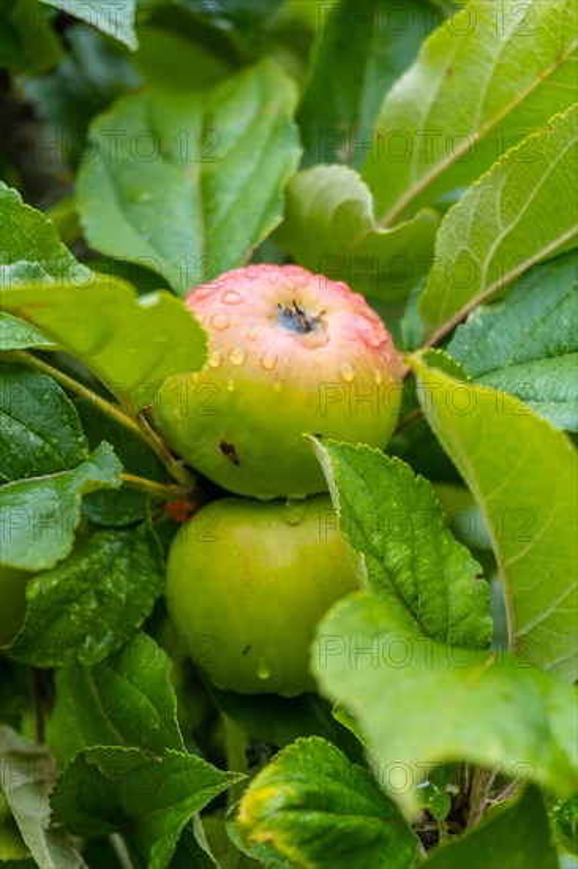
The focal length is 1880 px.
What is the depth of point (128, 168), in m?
0.670
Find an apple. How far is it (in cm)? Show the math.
Position in the image: (278, 379)
Opposite edges: (190, 462), (364, 300)
Size in pixels = sqrt((364 - 190)^2 + (462 - 300)^2) = 238 px
True size: about 6.6 cm
Depth = focal length * true size / size in pixels = 1880 * 6.6 / 238 = 52.1 cm
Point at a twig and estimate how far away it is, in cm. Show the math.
Position in the image: (114, 414)
Opposite edges: (13, 351), (195, 476)
Size in pixels = sqrt((195 - 13)^2 + (476 - 351)^2) = 221 px
True size: about 6.4 cm
Depth = focal length * true size / size in pixels = 1880 * 6.4 / 221 = 54.4 cm
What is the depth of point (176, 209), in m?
0.650
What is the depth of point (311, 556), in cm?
52.7
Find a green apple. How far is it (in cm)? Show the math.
Position in the image: (256, 590)
Opposite edges: (223, 688), (286, 503)
Size in pixels = sqrt((286 - 223)^2 + (688 - 503)^2) = 195 px
True size: about 5.5 cm
Depth = focal length * true size / size in pixels = 1880 * 5.5 / 195 = 53.0 cm
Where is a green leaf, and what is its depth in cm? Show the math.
Position in the image: (191, 176)
Opposite edges: (93, 247), (294, 98)
Size in pixels = sqrt((294 - 93)^2 + (247 - 98)^2) = 250 px
True size: about 8.7 cm
Depth = focal length * true size / size in pixels = 1880 * 8.7 / 250 = 65.4 cm
